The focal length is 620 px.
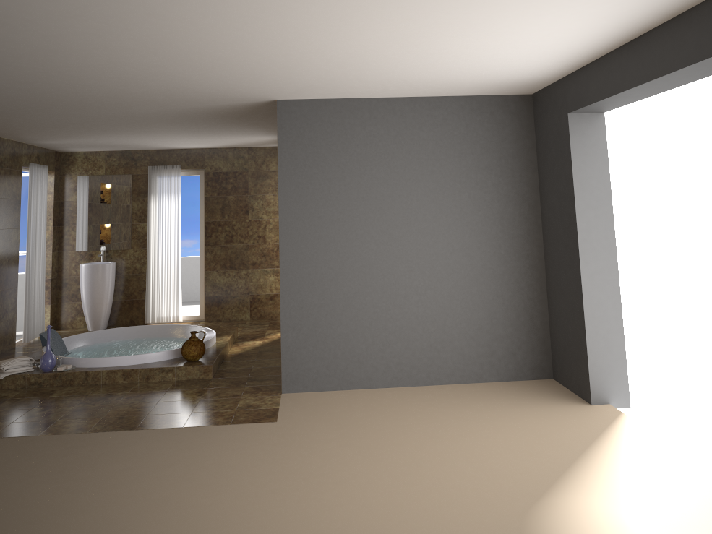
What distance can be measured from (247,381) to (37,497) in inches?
93.2

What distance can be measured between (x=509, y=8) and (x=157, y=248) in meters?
7.18

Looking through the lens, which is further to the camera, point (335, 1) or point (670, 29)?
point (670, 29)

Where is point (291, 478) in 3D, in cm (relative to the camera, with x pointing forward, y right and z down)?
(389, -36, 117)

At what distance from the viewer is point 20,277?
881 centimetres

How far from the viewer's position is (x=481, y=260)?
18.4ft

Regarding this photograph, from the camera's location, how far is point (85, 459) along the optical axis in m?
4.29

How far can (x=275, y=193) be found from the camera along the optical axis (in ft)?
30.2

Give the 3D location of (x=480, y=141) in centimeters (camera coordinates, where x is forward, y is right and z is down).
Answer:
(553, 112, -111)

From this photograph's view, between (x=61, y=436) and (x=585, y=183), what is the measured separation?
425 centimetres

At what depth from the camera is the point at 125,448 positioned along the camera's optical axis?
4458 mm

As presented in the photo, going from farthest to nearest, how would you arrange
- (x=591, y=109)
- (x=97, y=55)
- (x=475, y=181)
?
(x=475, y=181), (x=591, y=109), (x=97, y=55)

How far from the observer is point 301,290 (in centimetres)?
553

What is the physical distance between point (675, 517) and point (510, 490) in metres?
0.78

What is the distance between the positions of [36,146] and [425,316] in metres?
5.81

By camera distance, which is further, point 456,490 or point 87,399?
point 87,399

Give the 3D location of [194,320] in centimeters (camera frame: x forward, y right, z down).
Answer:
(941, -234, 74)

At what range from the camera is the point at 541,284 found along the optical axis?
18.6 ft

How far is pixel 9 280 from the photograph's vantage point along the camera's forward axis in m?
7.67

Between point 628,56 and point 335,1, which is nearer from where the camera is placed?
point 335,1

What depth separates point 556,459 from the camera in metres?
4.02

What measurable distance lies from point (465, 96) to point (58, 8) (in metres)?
3.64

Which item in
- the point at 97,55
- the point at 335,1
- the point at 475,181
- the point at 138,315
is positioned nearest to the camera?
the point at 335,1
